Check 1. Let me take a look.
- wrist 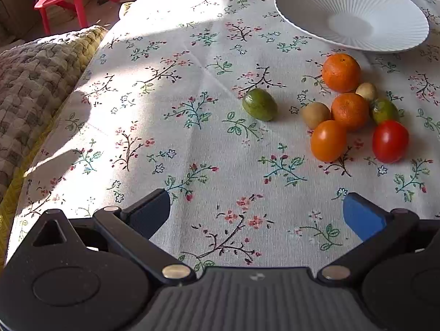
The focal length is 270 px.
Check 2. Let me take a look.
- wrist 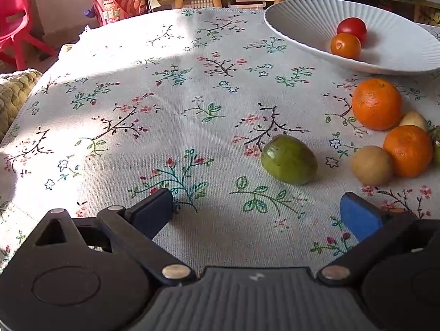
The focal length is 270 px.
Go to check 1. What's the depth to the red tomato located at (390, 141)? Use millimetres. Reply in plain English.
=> The red tomato located at (390, 141) lies at roughly 207 mm from the camera.
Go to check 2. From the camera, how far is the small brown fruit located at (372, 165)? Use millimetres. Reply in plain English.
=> The small brown fruit located at (372, 165) has a depth from the camera of 152 mm.
